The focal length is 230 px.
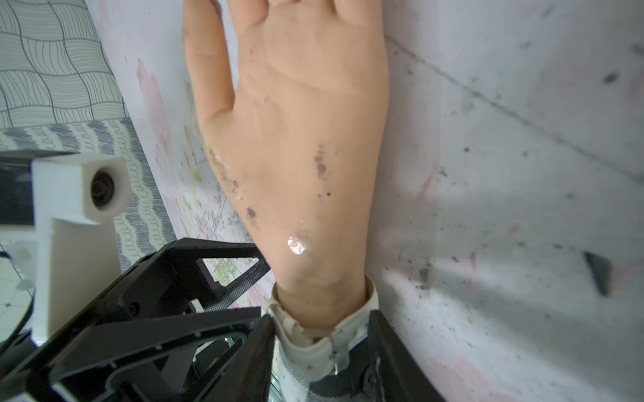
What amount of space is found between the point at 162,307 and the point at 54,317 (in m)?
0.053

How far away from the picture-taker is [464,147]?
74 millimetres

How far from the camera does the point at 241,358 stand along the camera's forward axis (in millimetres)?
69

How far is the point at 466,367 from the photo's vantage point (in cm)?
10.0

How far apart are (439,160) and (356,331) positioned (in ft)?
0.236

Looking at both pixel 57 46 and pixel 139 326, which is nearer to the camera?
pixel 139 326

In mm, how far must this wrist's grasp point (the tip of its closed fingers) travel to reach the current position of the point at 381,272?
42

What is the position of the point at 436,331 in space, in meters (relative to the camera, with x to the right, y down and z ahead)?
(0.055, 0.059, 0.105)

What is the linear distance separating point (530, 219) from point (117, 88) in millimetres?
730

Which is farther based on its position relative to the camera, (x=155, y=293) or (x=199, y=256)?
(x=199, y=256)

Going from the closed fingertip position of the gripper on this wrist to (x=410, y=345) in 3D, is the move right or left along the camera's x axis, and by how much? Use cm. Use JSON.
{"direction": "right", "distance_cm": 4.8}

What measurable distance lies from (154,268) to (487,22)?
0.203 metres

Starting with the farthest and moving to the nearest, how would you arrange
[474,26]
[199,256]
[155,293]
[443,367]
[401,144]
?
[199,256], [155,293], [443,367], [401,144], [474,26]

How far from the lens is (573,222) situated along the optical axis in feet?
0.203

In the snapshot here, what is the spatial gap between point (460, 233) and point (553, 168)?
32 millimetres

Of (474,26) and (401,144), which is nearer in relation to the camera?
(474,26)

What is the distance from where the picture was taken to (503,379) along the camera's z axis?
0.090 meters

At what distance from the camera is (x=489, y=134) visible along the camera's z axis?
69 mm

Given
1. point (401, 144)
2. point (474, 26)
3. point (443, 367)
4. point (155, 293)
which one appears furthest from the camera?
point (155, 293)

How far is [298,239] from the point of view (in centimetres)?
8.4

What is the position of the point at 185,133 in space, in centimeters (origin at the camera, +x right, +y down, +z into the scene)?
(-16.1, -7.0, 27.1)

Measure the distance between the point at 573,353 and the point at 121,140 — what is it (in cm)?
73.1

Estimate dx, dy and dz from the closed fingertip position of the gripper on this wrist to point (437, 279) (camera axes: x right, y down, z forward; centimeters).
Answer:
(5.0, -1.7, 0.1)

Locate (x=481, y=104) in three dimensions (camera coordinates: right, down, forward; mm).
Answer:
(49, -26, 67)

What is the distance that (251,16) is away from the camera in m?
0.083

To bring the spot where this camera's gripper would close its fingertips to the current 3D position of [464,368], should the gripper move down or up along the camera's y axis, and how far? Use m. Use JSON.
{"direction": "down", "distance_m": 0.021}

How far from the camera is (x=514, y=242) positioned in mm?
73
